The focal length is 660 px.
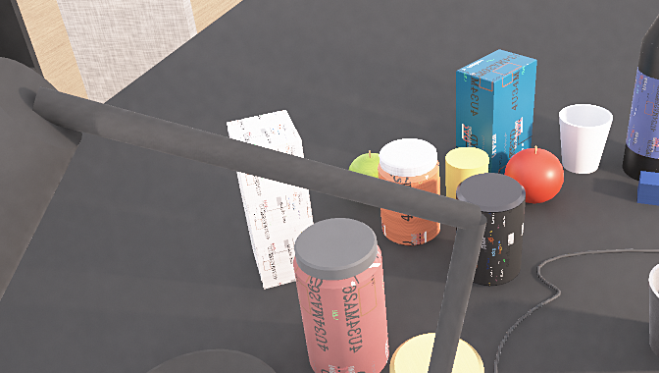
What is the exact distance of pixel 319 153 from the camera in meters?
1.033

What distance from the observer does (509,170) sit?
0.850 metres

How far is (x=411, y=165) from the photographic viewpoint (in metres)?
0.756

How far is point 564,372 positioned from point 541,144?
436mm

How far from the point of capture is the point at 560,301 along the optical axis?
0.715 m

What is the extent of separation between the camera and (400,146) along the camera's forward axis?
0.794m

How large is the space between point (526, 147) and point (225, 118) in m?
0.527

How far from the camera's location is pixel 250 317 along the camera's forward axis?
2.443 feet

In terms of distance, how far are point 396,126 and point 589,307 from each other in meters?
0.473

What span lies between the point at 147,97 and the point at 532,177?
30.56 inches

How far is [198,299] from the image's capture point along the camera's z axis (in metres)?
0.778

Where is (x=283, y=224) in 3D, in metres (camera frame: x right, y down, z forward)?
(-0.051, 0.042, 0.740)

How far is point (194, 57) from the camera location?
1.435 metres

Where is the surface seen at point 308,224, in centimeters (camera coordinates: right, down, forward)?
(-2.4, 4.3, 74.9)
